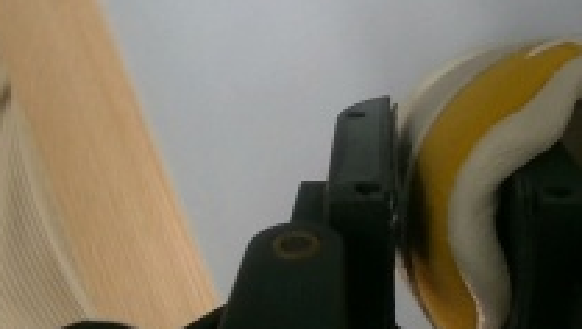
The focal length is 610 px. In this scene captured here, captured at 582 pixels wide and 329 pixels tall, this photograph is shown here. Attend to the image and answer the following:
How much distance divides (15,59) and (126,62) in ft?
0.16

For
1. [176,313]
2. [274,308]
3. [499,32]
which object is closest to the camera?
[274,308]

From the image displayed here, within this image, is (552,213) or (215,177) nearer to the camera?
(552,213)

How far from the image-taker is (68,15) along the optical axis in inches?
7.31

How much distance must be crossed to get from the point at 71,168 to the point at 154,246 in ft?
0.11

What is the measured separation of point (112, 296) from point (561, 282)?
146 mm

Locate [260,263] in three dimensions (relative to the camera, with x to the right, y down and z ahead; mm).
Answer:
(-3, 11, 70)

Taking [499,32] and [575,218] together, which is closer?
[575,218]

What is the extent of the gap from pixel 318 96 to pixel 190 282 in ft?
0.23

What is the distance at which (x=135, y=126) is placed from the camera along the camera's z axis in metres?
0.18

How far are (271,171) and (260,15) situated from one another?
1.55 inches

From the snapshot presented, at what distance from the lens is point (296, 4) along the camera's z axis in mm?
151

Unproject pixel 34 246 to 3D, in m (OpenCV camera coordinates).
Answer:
(-0.096, 0.031, 0.247)

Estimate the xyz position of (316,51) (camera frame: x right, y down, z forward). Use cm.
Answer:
(0.7, -2.8, 15.1)

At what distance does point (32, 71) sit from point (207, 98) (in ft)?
0.21

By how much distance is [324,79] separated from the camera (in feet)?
0.49

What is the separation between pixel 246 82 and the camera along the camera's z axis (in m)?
0.15

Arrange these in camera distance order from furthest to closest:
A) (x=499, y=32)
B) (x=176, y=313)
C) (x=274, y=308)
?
(x=176, y=313)
(x=499, y=32)
(x=274, y=308)

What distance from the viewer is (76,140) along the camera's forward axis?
0.19 metres

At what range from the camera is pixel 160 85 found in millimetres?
160

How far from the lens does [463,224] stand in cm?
8.2

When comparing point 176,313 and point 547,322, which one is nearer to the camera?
point 547,322

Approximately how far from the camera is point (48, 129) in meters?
0.19
